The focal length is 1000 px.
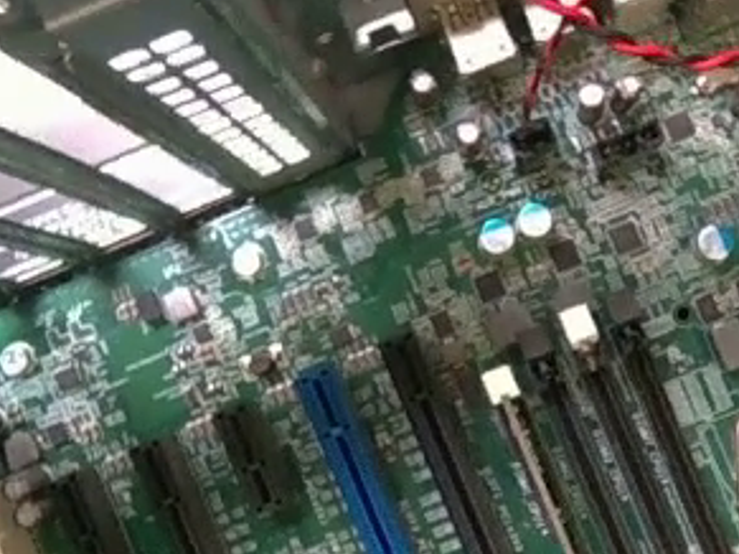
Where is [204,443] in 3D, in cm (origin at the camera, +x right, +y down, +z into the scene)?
(-3.8, 3.9, 24.2)

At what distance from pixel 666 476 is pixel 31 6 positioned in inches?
6.34

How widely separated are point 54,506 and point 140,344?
0.042m

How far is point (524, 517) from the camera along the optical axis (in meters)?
0.228

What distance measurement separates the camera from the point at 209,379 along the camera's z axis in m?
0.243

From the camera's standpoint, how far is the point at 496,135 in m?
0.238

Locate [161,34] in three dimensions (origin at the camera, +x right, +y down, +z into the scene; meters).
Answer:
(-0.028, -0.033, 0.148)

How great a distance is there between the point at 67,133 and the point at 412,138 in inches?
3.50

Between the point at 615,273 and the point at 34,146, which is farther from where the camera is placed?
the point at 615,273

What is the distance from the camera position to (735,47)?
23.1 cm

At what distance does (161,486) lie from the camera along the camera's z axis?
0.232 metres

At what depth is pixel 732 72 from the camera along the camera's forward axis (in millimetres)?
230

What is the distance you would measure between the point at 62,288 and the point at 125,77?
0.106 m

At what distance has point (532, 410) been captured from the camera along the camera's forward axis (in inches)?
9.01

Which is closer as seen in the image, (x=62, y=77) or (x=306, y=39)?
(x=62, y=77)

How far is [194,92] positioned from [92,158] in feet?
0.094

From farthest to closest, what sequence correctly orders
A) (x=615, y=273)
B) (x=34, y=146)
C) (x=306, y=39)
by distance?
1. (x=615, y=273)
2. (x=306, y=39)
3. (x=34, y=146)

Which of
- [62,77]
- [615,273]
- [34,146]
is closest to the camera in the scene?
[62,77]

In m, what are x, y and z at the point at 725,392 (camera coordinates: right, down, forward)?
(0.083, 0.027, 0.223)

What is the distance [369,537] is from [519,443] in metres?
0.040

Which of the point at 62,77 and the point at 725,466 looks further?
the point at 725,466

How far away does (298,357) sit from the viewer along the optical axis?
241 millimetres

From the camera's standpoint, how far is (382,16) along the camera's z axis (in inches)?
8.52
